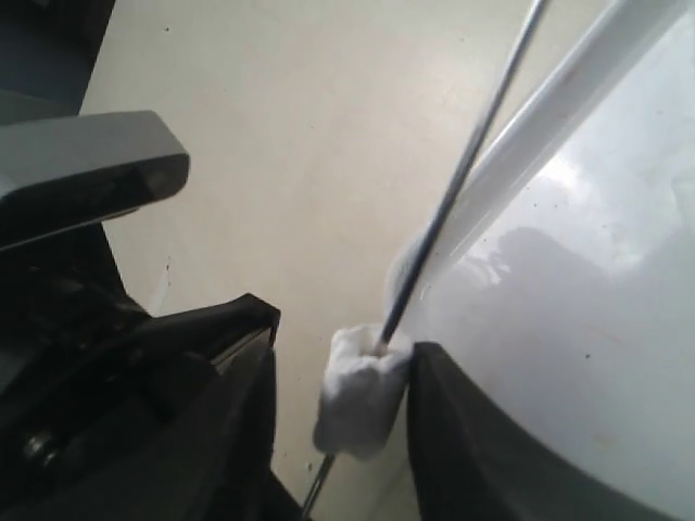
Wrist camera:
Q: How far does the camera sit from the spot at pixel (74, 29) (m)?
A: 1.619 m
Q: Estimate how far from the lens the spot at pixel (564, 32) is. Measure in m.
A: 0.201 m
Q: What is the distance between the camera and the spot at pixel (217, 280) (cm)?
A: 37.7 cm
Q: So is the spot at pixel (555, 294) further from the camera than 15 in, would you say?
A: No
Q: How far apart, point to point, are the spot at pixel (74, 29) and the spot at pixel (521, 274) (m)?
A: 1.788 m
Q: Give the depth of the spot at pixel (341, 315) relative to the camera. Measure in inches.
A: 10.8 in
